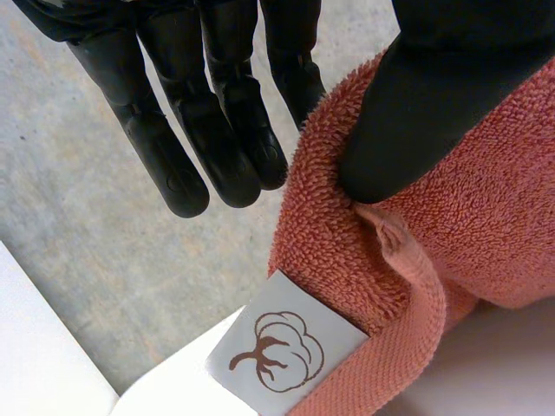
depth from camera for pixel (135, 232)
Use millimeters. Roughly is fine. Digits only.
621
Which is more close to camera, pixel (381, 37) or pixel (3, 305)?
pixel (3, 305)
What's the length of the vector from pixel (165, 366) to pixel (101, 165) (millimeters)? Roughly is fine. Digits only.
377
